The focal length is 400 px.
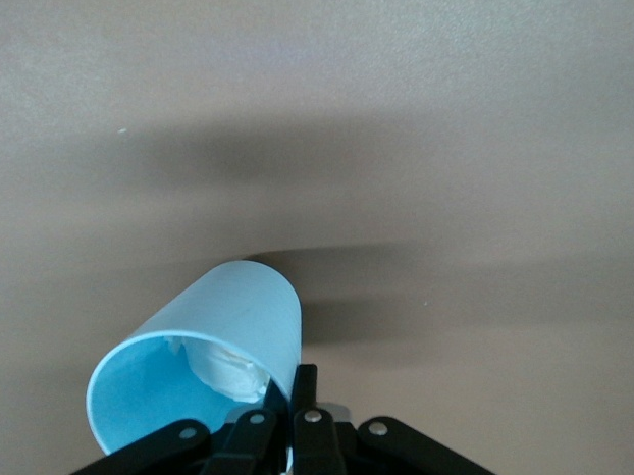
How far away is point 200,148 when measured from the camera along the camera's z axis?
0.191m

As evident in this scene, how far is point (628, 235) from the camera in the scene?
186 mm

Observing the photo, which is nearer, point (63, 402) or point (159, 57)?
point (159, 57)

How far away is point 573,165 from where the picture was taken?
0.581 feet

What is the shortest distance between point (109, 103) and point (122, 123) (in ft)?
0.034

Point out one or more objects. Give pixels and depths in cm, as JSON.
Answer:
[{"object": "cup", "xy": [212, 335], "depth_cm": 12.1}]

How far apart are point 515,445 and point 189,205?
241mm

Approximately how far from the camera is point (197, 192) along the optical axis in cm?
19.9

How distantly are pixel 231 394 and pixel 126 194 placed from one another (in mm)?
113

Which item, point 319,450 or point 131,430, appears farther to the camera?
point 131,430

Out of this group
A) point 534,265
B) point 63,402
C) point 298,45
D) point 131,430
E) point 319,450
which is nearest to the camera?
point 319,450

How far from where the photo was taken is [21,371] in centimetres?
25.5

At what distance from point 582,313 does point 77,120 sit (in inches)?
10.76

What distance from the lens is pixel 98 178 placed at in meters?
0.201

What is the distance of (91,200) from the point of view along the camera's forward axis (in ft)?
0.675

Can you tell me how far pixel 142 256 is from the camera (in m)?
0.215

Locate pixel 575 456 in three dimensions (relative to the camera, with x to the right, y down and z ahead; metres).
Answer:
(0.160, 0.135, 0.239)

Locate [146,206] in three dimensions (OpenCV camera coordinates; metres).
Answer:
(-0.088, -0.016, 0.204)
